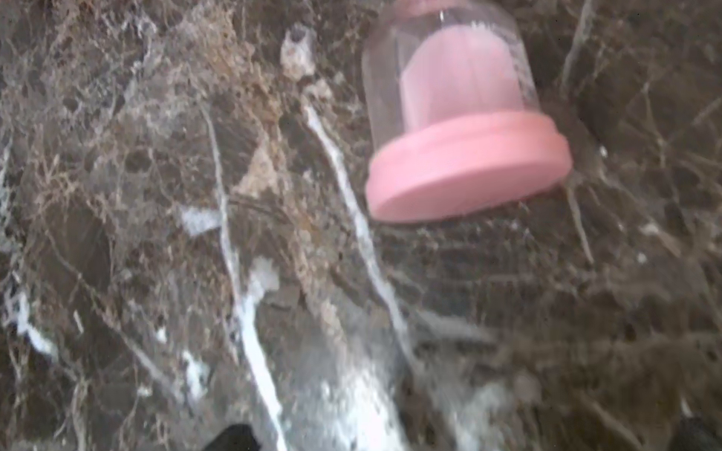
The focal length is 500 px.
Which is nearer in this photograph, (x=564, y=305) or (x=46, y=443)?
(x=564, y=305)

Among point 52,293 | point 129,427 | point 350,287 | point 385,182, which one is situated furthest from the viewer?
point 52,293

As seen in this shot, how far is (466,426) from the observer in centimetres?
12.3

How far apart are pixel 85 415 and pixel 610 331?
0.518ft

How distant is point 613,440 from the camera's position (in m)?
0.107

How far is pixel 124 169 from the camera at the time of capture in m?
0.183

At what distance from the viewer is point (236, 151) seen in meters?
0.163

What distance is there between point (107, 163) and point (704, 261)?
0.183 m

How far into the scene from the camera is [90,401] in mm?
179

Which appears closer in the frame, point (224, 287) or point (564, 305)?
point (564, 305)

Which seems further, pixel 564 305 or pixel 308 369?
pixel 308 369

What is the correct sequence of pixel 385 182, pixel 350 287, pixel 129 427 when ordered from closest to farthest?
pixel 385 182 → pixel 350 287 → pixel 129 427

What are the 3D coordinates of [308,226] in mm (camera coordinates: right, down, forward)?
(-13, -1, 148)

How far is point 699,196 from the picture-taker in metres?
0.101

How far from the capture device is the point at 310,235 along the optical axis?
0.485 ft

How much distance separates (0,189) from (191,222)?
0.289ft

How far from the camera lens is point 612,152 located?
4.35 inches

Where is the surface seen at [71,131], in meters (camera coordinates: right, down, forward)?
(-0.098, -0.032, 0.196)

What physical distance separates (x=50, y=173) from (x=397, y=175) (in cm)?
15.5

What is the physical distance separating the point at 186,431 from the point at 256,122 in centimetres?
8.5

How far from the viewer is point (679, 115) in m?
0.104

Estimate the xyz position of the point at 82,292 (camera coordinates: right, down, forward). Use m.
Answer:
(-0.086, 0.018, 0.186)
